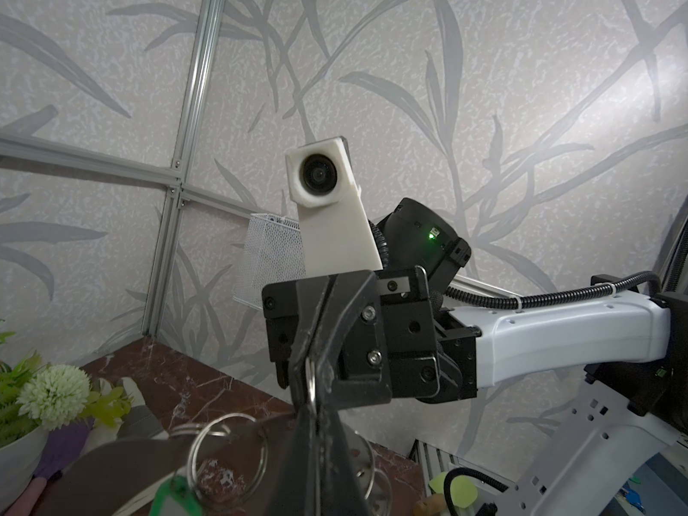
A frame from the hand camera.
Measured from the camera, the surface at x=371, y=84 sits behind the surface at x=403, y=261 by thirty-nine centimetres.
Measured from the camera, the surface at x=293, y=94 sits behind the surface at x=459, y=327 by thirty-seven centimetres.
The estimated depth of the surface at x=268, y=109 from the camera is sixty-six centimetres.
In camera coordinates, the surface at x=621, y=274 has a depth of sixty-one centimetres.
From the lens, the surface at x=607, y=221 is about sixty-one centimetres away.
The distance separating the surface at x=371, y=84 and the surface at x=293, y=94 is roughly seventeen centimetres.
